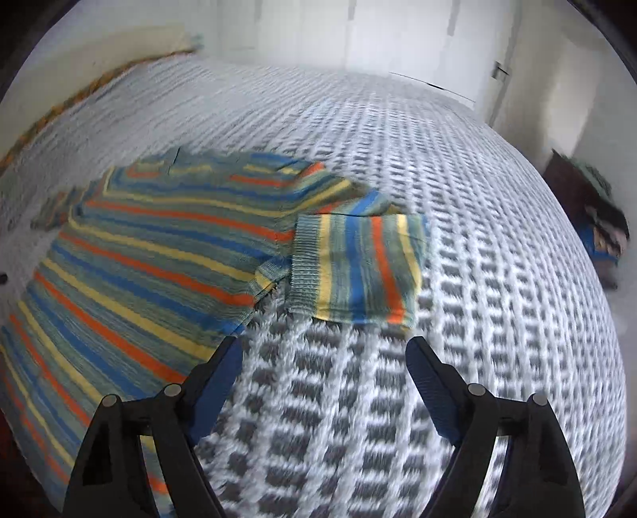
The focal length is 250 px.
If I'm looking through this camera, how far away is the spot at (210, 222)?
The range from the camera to the spot at (210, 222) is 289 mm.
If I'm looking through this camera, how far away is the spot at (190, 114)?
The range from the camera to the spot at (190, 114) is 570 mm.
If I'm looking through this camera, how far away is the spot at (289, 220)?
The range from the camera to the spot at (289, 220) is 305 mm.
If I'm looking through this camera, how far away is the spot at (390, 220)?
The range from the camera to the spot at (390, 220) is 319 mm.
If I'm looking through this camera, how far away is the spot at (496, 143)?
The range from the camera to the spot at (496, 143) is 759 mm.
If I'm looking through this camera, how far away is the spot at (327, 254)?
The range from the camera to the spot at (327, 254) is 277 mm.
